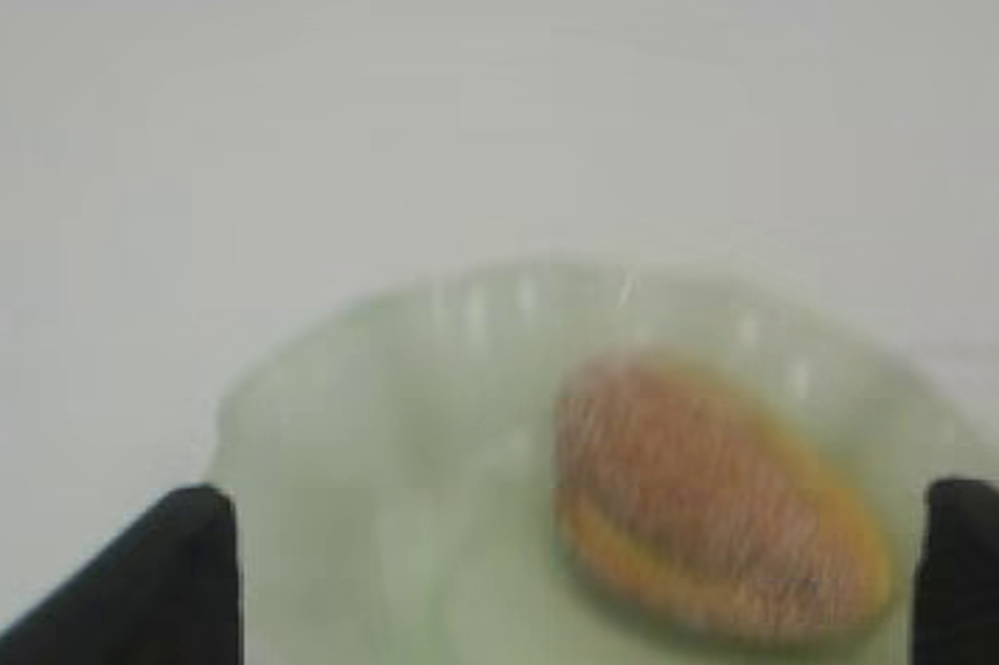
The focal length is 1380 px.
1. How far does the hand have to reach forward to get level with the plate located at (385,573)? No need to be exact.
About 23 cm.
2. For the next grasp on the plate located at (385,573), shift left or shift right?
Left.
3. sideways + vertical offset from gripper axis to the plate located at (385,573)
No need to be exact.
Left: 5 cm and down: 16 cm.
